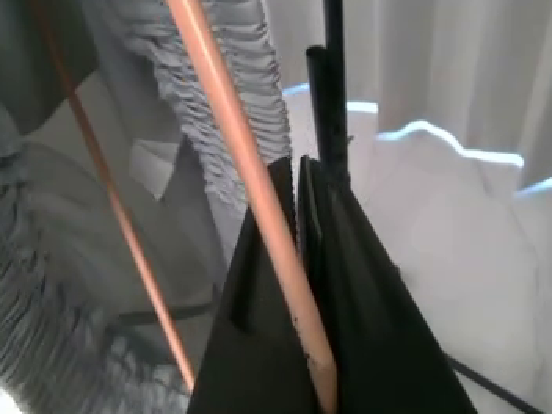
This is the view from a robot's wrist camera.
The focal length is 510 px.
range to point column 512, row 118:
1.27 meters.
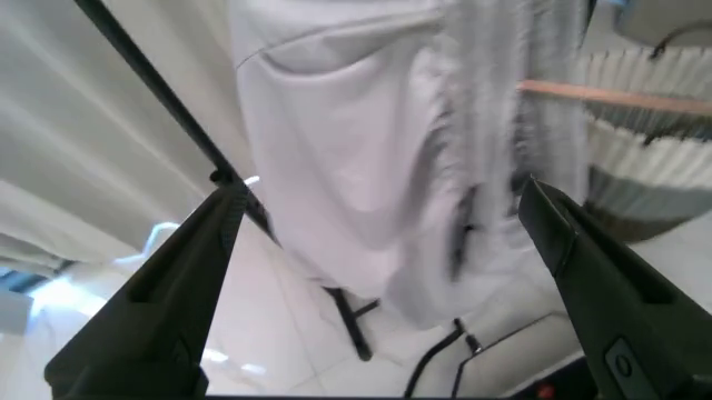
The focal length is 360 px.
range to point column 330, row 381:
1.08 meters.
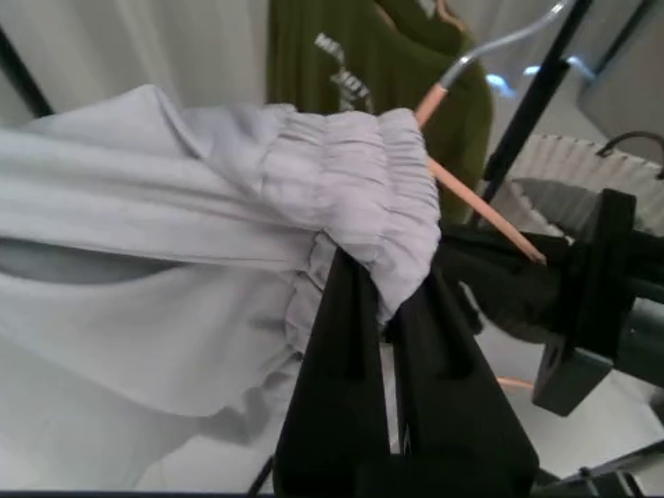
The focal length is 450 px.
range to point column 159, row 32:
1.09 meters.
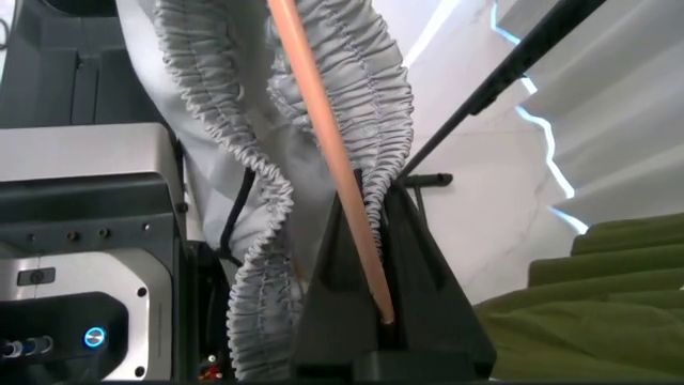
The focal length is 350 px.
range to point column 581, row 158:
1.18 meters.
